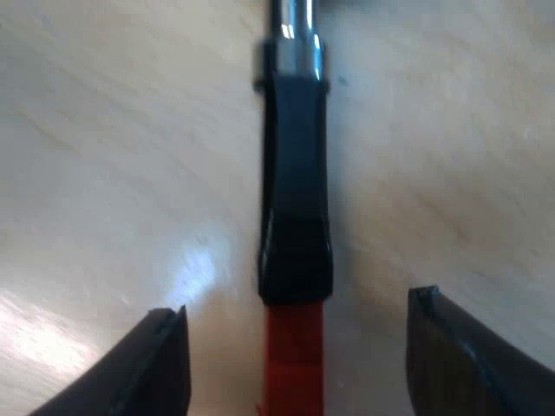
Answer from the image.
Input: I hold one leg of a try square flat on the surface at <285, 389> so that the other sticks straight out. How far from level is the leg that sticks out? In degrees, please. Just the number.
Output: 88
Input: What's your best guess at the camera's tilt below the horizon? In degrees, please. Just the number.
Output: 84
